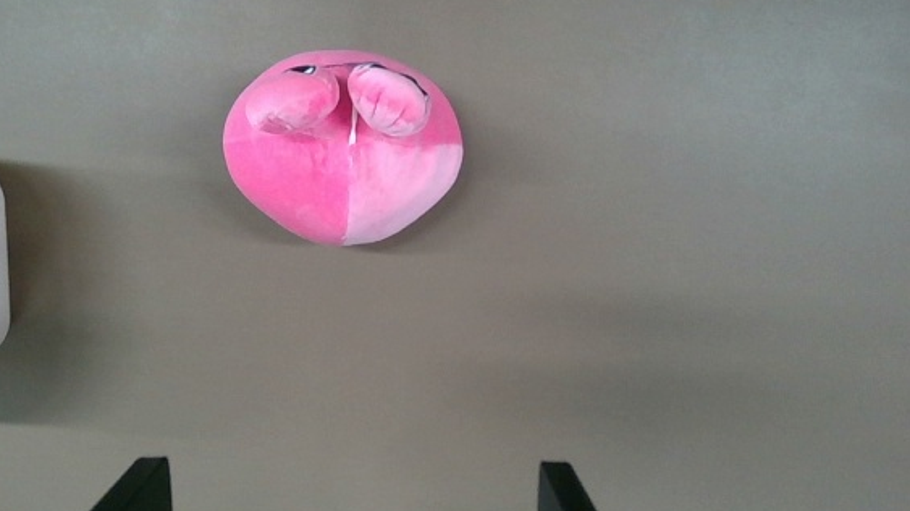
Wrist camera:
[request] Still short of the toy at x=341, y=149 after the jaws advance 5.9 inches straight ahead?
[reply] Yes.
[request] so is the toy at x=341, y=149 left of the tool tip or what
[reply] Yes.
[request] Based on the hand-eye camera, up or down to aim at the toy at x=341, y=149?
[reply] Up.
